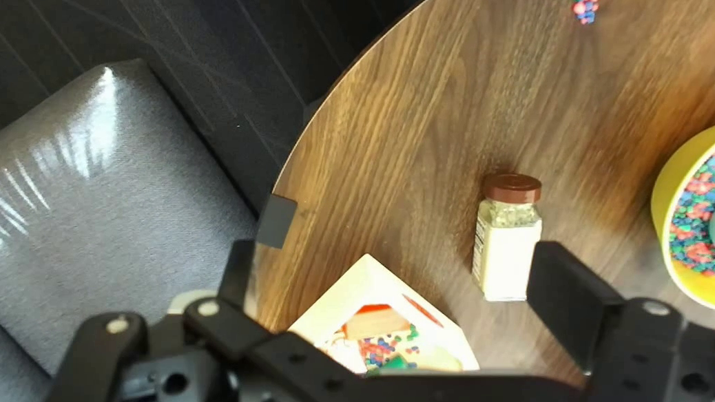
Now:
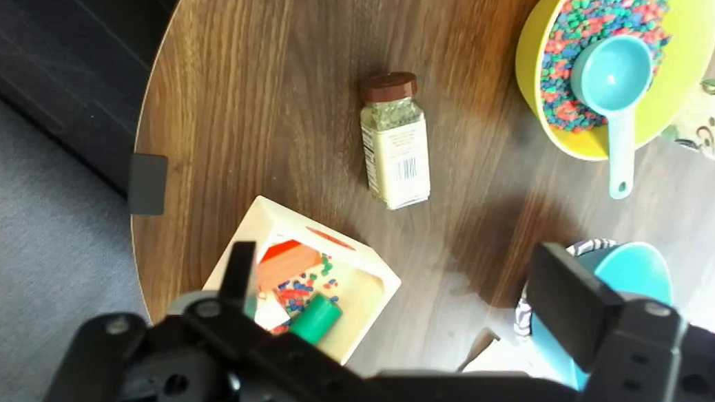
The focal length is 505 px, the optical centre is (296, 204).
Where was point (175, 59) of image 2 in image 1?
[326, 124]
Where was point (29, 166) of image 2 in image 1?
[177, 160]
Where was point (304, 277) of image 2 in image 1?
[390, 337]
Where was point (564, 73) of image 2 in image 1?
[704, 214]
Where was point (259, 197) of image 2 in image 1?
[366, 255]
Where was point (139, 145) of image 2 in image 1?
[277, 187]
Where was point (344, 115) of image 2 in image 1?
[464, 202]
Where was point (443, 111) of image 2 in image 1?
[564, 220]
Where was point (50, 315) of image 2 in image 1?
[160, 292]
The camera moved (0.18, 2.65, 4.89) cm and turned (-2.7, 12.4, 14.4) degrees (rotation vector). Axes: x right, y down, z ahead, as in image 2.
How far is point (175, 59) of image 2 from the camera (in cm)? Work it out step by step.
Same point in image 1: (326, 124)
Lens distortion: small
Corrected for the turn = (326, 124) rotated by (2.7, -12.4, -14.4) degrees = (192, 107)
Disparity in y = 107 - 59 = 48 px
Pixels from centre = 107 - 204 = -97 px
Depth = (focal length × move down - pixels from centre × move ahead) / disparity = (505 × 2.65 - (-97) × 4.89) / 48 = (1338.25 - (-474.33)) / 48 = 1812.58 / 48 = 37.8 cm
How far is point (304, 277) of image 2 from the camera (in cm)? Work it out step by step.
Same point in image 1: (390, 337)
Lens distortion: small
Corrected for the turn = (390, 337) rotated by (2.7, -12.4, -14.4) degrees = (306, 296)
Disparity in y = 296 - 277 = 19 px
Pixels from centre = 296 - 204 = 92 px
Depth = (focal length × move down - pixels from centre × move ahead) / disparity = (505 × 2.65 - 92 × 4.89) / 19 = (1338.25 - 449.88) / 19 = 888.37 / 19 = 46.8 cm
